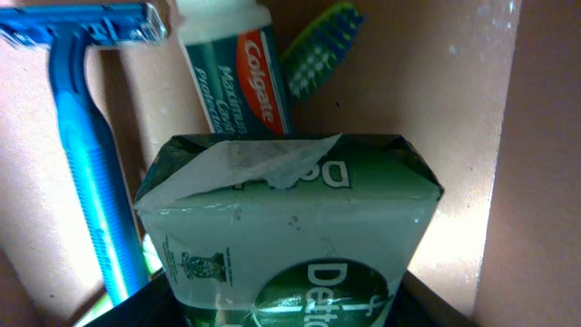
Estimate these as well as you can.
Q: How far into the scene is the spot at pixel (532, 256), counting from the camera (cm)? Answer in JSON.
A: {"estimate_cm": 9.7}
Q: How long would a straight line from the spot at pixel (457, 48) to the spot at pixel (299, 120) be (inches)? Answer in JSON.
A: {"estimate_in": 2.0}
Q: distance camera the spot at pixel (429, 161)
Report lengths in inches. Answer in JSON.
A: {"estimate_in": 4.0}
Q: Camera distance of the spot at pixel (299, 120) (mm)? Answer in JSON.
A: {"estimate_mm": 94}
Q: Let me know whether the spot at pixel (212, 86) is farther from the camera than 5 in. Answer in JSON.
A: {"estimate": false}
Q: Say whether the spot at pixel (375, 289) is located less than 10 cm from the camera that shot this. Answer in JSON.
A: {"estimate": true}
